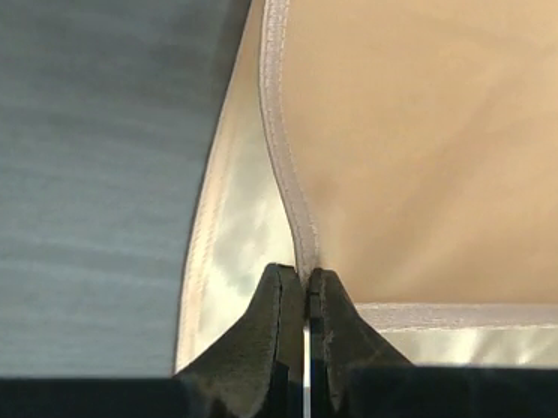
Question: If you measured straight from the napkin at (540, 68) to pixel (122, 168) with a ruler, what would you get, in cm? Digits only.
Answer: 14.6

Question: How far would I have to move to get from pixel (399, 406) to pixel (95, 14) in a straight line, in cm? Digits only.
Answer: 16.2

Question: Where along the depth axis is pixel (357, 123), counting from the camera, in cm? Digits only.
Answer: 19.0

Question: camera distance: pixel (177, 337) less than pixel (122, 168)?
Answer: No

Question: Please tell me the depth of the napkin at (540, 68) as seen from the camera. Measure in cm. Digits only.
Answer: 19.8

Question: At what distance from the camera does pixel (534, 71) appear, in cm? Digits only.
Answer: 19.8

